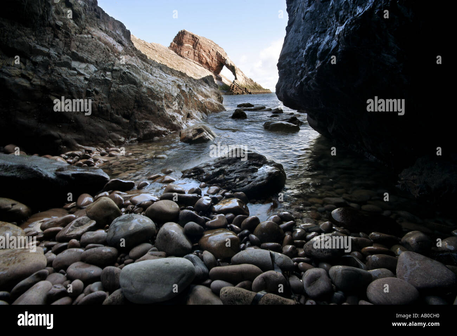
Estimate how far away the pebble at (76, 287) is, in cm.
159.1
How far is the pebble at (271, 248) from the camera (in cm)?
210.5
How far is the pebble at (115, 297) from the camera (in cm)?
148.0
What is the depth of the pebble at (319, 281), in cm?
162.7
